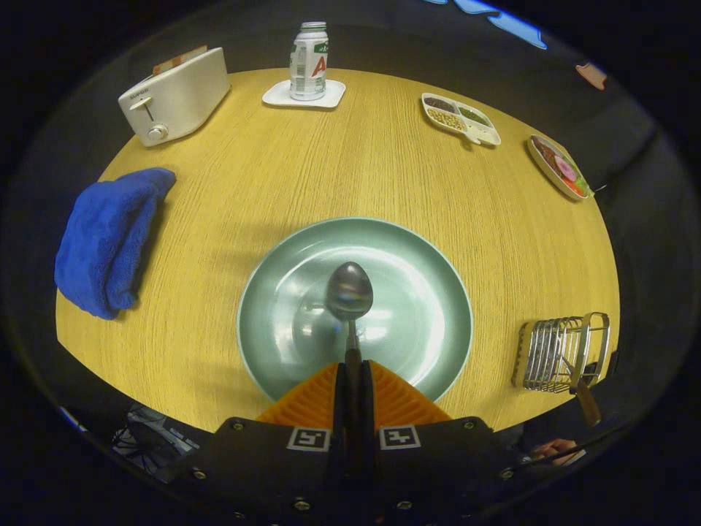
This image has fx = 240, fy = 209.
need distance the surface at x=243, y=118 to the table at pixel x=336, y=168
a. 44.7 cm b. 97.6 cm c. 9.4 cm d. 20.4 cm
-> d
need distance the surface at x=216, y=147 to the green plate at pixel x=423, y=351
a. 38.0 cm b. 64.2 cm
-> a
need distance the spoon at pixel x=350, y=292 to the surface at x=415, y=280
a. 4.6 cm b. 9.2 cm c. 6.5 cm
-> c
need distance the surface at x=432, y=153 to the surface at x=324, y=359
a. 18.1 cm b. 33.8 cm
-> b
